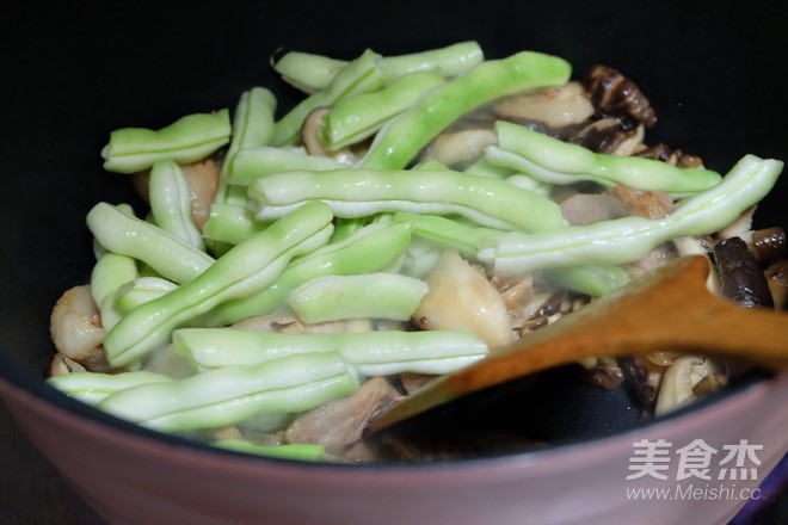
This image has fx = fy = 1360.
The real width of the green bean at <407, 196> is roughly 0.011 m.
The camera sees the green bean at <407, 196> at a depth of 0.352 m.
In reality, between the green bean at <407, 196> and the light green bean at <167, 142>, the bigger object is the green bean.
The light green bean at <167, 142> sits 0.377 m from the camera.
